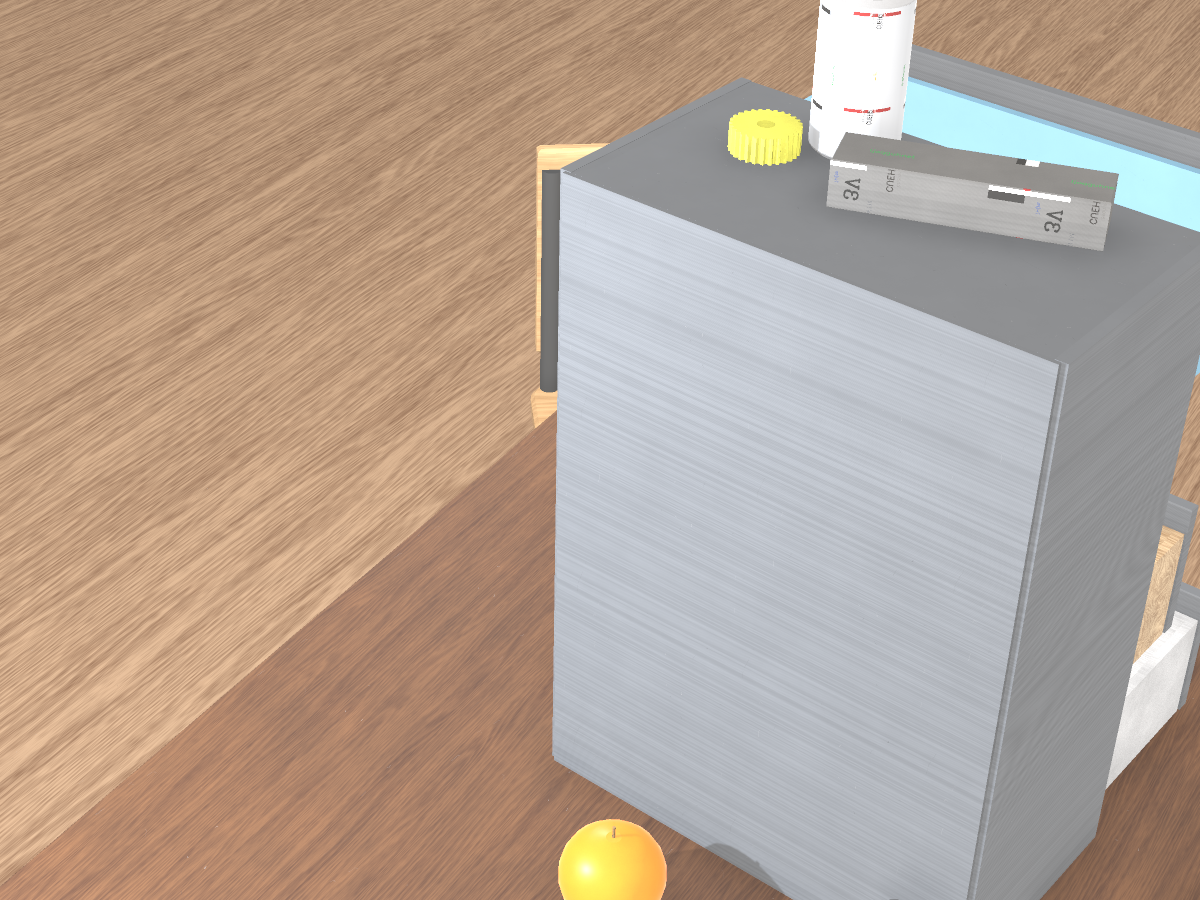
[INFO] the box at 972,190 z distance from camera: 1.35 meters
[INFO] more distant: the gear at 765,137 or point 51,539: point 51,539
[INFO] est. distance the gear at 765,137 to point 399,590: 0.67 meters
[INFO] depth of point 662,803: 1.66 meters
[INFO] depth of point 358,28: 5.40 meters
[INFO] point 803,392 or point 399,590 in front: point 803,392
